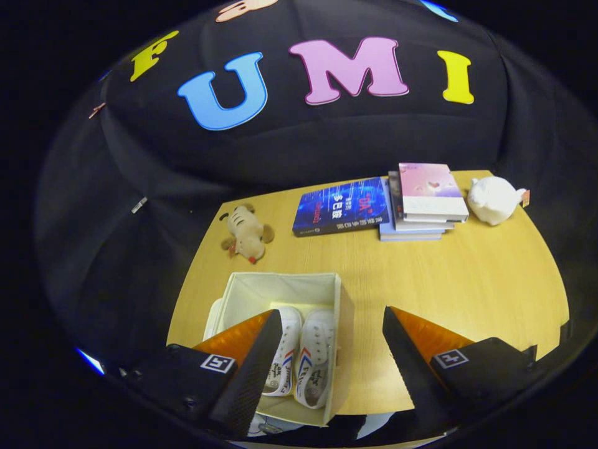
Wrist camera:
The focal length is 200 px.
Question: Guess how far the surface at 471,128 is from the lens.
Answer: 52.5 centimeters

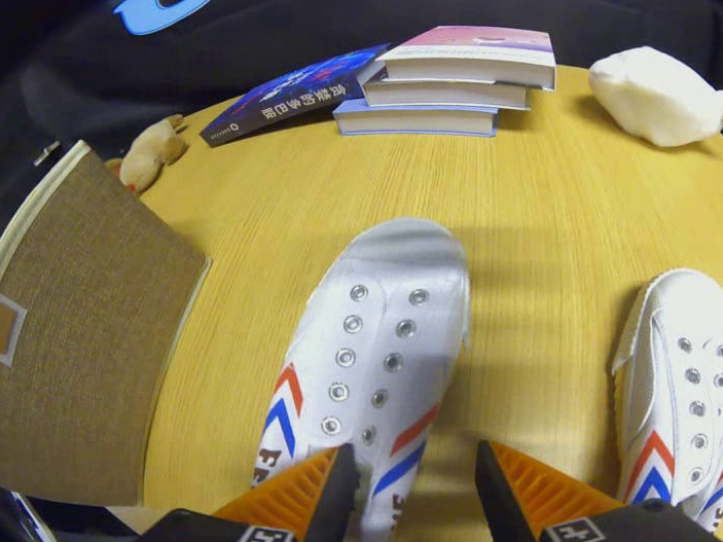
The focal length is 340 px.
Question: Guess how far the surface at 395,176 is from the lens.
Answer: 28.5 centimeters

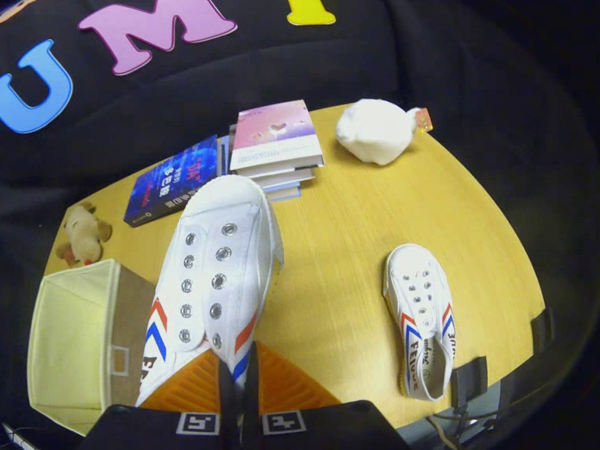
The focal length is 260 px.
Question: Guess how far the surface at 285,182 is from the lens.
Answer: 45.7 centimeters

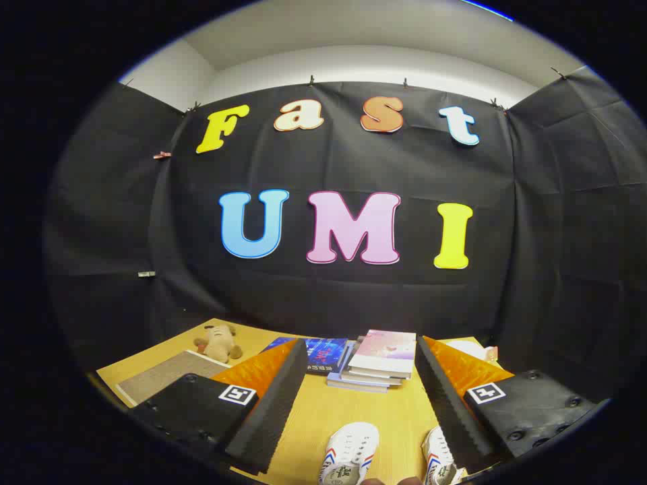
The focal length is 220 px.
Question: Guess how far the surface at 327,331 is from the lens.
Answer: 86.0 centimeters

